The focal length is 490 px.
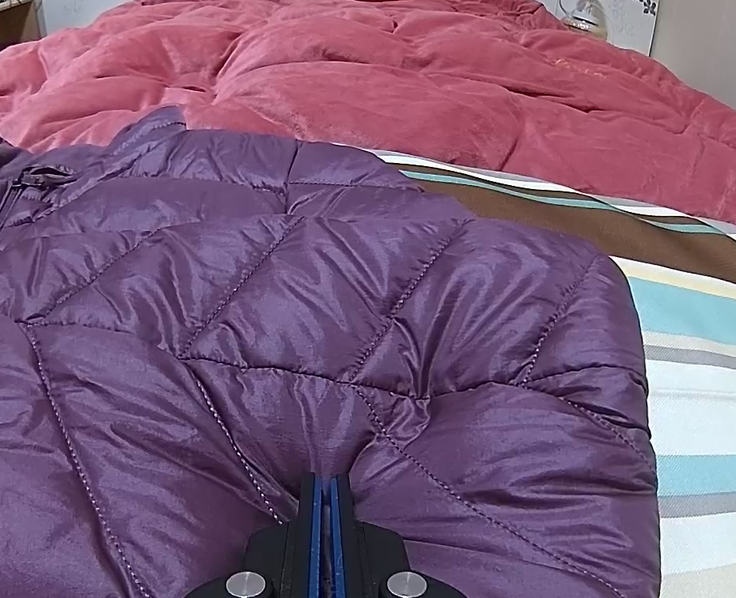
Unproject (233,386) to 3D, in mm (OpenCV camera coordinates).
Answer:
(-36, 23, 124)

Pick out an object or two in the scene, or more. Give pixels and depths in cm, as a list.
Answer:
- purple quilted puffer jacket (137, 349): 12.7 cm
- red duvet (406, 72): 51.3 cm

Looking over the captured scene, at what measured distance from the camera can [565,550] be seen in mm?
89

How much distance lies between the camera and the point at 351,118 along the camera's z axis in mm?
410

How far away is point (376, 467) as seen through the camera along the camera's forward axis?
11.3 centimetres

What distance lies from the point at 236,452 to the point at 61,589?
0.183 feet

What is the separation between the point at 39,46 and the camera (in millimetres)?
661

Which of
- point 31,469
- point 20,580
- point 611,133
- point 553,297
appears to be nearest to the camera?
point 20,580

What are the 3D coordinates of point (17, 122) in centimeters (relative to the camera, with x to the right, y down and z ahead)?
(-36.3, -20.7, 40.0)

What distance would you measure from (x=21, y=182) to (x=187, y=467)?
0.715ft

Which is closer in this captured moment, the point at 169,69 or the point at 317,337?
the point at 317,337

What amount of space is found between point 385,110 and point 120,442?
15.31 inches

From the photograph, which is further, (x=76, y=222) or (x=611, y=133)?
(x=611, y=133)

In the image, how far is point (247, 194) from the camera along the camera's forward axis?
20.0 cm

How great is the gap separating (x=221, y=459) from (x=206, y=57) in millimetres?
626

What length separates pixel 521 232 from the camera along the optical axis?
16.4 centimetres

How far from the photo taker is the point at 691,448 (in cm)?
15.1

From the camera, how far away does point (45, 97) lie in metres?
0.449
